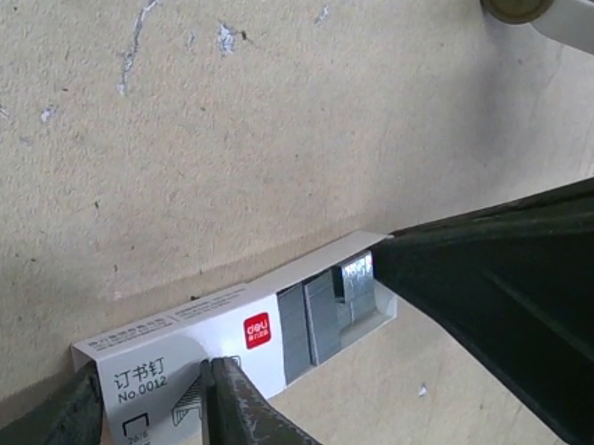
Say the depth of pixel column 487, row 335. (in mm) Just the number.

179

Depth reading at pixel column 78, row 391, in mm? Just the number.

111

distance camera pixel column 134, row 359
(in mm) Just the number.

133

